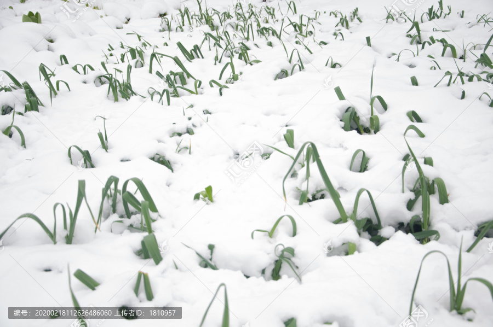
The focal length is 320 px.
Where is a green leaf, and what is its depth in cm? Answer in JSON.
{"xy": [152, 248], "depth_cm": 71.4}
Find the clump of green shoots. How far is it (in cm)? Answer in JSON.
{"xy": [423, 192], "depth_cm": 75.0}
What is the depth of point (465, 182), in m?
0.830
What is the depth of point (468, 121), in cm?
105.9
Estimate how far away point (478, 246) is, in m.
0.695
